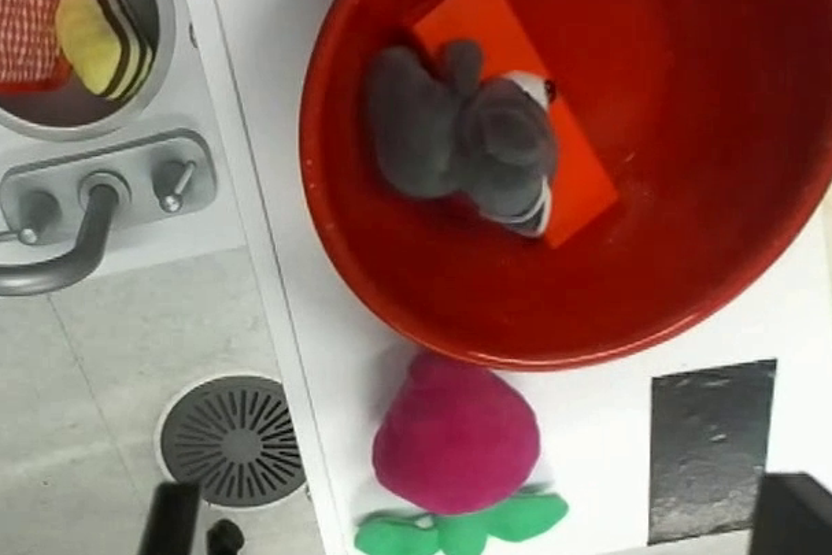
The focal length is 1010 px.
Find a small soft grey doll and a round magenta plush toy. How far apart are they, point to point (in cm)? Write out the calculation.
Small soft grey doll: at (463, 137), depth ≈ 29.6 cm
Round magenta plush toy: at (458, 439), depth ≈ 35.9 cm
Gap in the image plane ≈ 9.1 cm
Depth gap = 35.9 - 29.6 = 6.3 cm
Distance = √(gap in the image plane² + depth gap²) = √(9.1² + 6.3²) = 11.1 cm
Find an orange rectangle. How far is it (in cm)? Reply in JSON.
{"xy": [470, 17], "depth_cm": 30.5}
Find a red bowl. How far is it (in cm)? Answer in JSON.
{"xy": [690, 14], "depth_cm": 31.3}
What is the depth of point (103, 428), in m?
1.384
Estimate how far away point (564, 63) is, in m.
0.327
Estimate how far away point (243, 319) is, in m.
1.280
